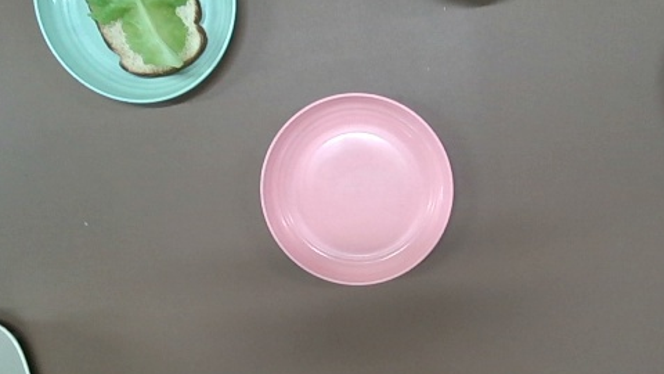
Is the pink plate at (356,171) over 40 centimetres wide? (yes/no)
no
To bring the blue plate at (72,36) to the pink plate at (356,171), is the motion to the right or to the left in the image?
right
